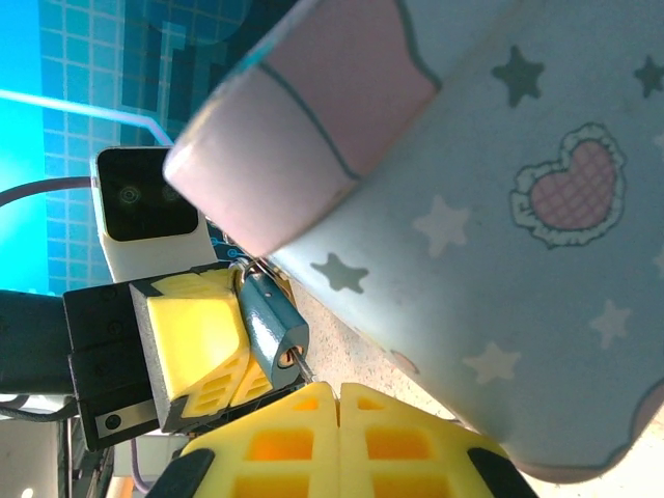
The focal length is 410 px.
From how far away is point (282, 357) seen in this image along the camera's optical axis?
11.3 centimetres

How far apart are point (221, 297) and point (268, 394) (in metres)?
0.07

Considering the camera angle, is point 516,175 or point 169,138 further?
point 169,138

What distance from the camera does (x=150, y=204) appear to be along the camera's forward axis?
0.19 m

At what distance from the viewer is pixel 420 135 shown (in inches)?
1.94

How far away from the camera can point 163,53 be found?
2.043ft

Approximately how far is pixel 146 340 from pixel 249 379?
0.04 m

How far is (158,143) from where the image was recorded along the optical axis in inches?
26.48

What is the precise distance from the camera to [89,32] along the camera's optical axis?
0.59 metres

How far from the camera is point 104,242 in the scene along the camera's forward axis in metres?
0.18

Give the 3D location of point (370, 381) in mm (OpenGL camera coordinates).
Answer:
(28, -95, -301)

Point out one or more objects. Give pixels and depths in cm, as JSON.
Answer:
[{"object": "thin dark key", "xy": [301, 362], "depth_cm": 11.6}, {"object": "small teal padlock", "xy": [264, 317], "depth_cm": 11.5}, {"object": "light-blue cartoon tin", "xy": [498, 208], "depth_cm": 5.2}]

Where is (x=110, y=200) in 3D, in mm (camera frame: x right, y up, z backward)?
(-99, 23, -179)

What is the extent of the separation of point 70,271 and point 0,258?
0.11m

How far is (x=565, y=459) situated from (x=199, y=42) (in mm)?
710

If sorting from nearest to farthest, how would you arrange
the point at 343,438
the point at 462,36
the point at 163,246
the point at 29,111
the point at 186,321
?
the point at 462,36
the point at 343,438
the point at 186,321
the point at 163,246
the point at 29,111

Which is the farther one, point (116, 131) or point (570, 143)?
point (116, 131)

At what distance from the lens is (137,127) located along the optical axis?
2.156 feet
